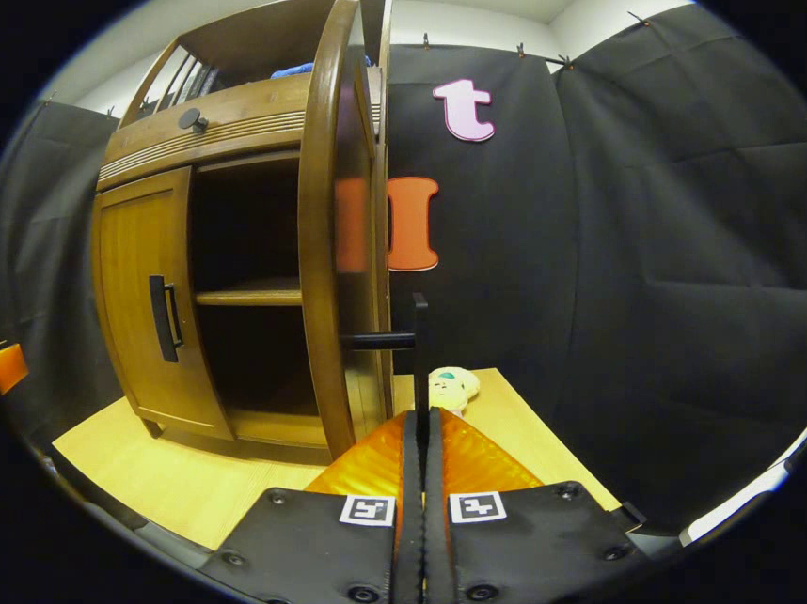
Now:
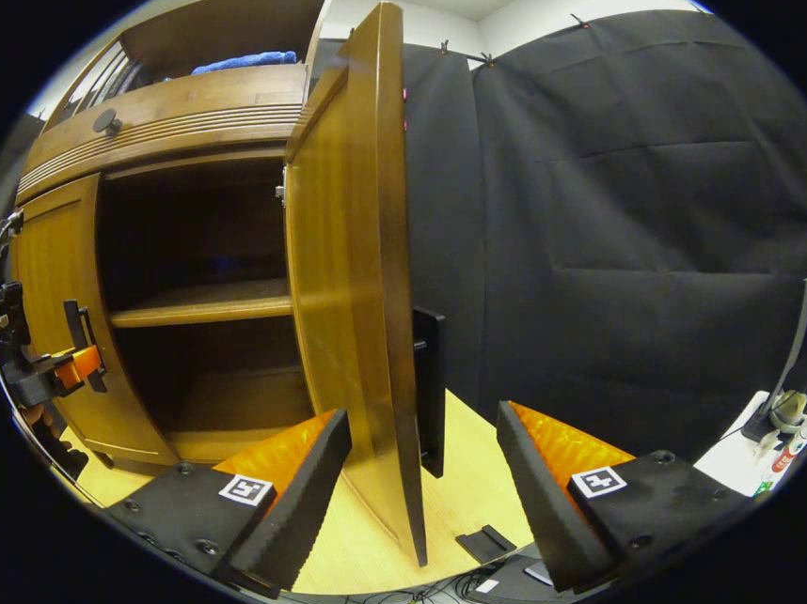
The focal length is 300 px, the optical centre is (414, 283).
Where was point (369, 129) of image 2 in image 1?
moved
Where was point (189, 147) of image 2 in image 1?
[275, 143]
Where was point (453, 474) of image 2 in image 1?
hidden
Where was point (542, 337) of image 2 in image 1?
[628, 354]
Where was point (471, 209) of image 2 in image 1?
[566, 216]
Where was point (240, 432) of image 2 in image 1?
[300, 416]
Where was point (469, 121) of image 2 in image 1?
[559, 126]
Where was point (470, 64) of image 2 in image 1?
[550, 67]
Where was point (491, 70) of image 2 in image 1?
[572, 73]
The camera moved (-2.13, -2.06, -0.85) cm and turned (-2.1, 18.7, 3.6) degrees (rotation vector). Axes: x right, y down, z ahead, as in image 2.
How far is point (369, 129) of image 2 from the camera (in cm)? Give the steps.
Match in image 1: it moved, so can't triangulate
Depth by eye ≈ 10.0 cm
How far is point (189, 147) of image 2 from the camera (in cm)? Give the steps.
Match in image 1: (275, 143)
Lens distortion: too large to triangulate
Depth by eye ≈ 26.8 cm
